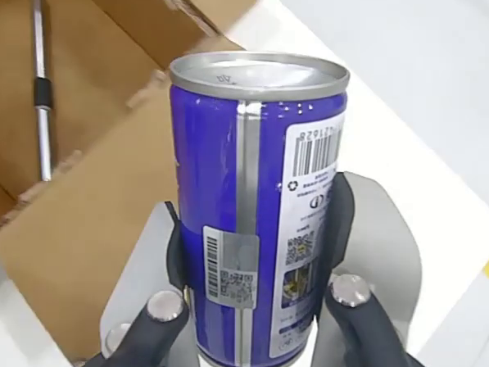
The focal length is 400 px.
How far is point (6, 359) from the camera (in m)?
0.39
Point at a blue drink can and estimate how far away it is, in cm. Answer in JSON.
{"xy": [257, 211], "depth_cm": 9.2}
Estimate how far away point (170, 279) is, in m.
0.10
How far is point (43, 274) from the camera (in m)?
0.26
